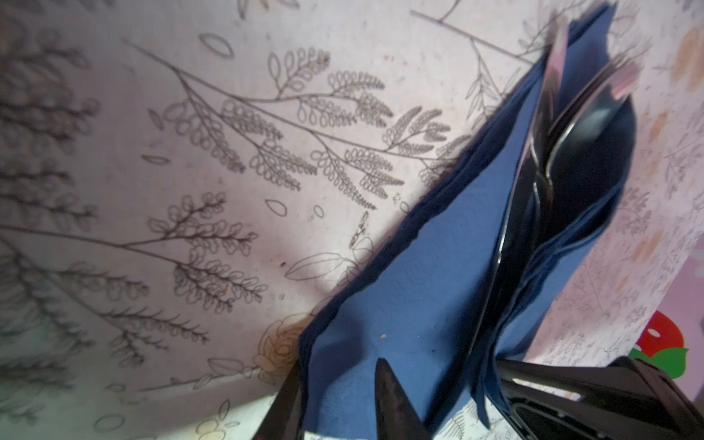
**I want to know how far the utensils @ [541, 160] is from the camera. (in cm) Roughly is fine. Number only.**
11

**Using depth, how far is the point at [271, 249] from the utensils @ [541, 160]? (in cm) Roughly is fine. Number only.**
12

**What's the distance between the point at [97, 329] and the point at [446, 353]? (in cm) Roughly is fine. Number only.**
14

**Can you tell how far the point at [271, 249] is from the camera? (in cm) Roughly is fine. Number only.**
7

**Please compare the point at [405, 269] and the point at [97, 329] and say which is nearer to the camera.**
point at [97, 329]

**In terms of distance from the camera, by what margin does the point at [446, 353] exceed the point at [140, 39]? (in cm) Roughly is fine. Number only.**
9

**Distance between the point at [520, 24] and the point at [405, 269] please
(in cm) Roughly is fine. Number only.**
9

